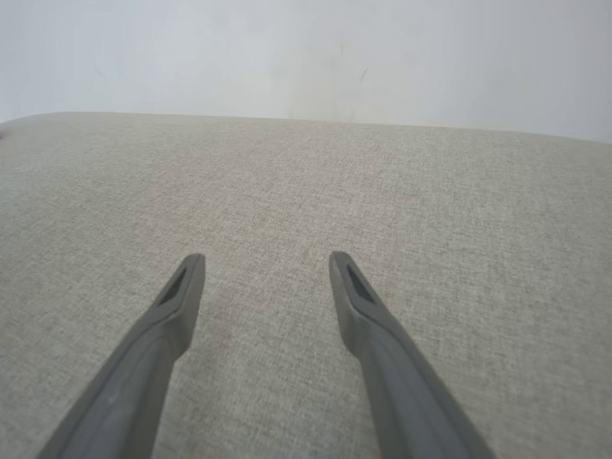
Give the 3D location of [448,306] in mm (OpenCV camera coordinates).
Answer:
(47, 25, 106)

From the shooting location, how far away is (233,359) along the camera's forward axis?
9.2cm

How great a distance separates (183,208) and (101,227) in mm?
42

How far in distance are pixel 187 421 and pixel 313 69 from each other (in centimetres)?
49.8

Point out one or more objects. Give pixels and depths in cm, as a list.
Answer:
- white wall [315,57]: 47.2 cm

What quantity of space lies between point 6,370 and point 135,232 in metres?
0.07

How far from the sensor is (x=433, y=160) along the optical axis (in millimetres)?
203

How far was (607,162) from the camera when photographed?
0.654ft

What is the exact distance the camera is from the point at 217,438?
75 millimetres

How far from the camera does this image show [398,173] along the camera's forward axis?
18.6 centimetres

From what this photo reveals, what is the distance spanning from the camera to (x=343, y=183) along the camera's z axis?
175 mm

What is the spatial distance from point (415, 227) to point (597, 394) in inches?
3.09

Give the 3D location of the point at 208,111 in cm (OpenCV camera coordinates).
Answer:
(-18.5, -22.4, 59.2)

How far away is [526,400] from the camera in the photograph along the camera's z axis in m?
0.08

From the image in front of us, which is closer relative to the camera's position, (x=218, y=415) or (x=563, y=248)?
(x=218, y=415)

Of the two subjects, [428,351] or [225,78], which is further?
[225,78]

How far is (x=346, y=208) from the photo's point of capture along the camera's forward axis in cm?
15.4

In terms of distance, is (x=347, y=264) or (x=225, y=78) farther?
(x=225, y=78)
